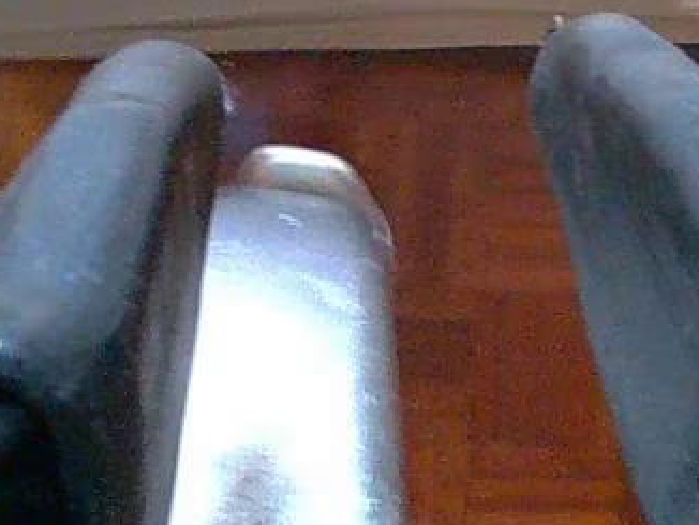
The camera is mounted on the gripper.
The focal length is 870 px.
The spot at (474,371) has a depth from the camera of 74.0 cm.
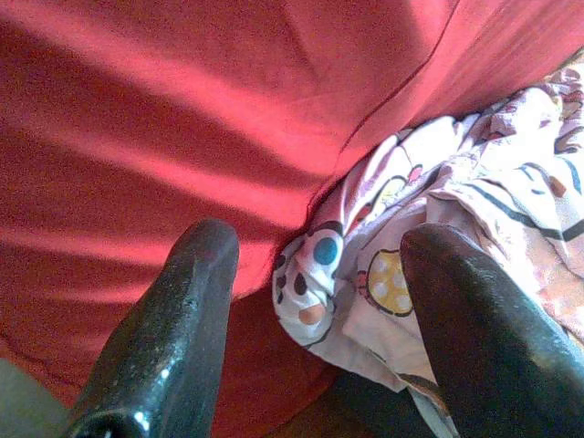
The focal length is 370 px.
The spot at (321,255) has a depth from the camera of 37.9 cm.
